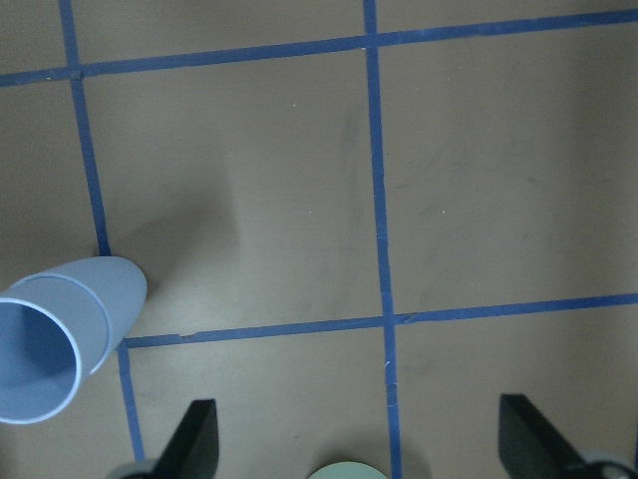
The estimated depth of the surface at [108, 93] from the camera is 380 mm.
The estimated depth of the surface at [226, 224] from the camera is 401 mm.
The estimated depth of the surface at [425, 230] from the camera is 401 mm.
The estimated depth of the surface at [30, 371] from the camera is 318 mm.
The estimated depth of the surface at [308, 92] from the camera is 379 mm.
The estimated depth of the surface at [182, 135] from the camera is 386 mm.
